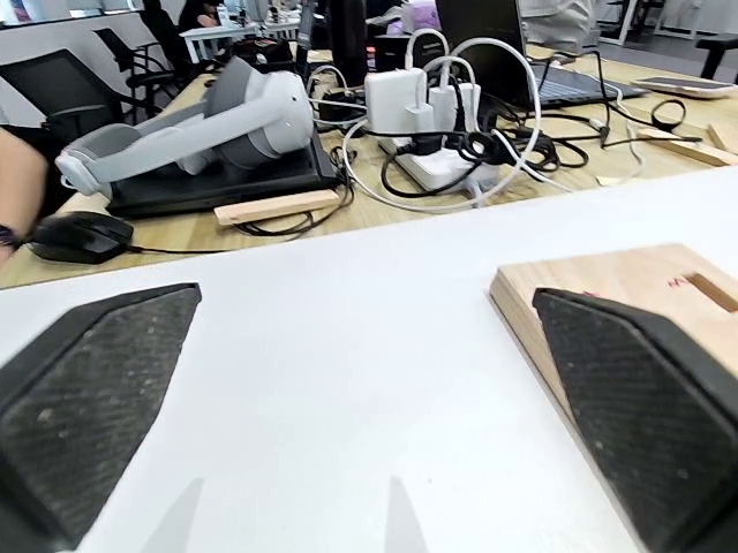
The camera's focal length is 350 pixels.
From where the picture was taken, the surface at x=385, y=107 is about 44cm away.
The surface at x=588, y=411 is at a depth of 7cm.
The actual distance between the surface at x=175, y=269 and the surface at x=462, y=173 is close to 32cm.
Out of the surface at x=175, y=269 and the surface at x=447, y=392, the one further from the camera is the surface at x=175, y=269.
The surface at x=260, y=112 and the surface at x=588, y=411 are 42cm apart.
The surface at x=462, y=173 is at a depth of 41cm.
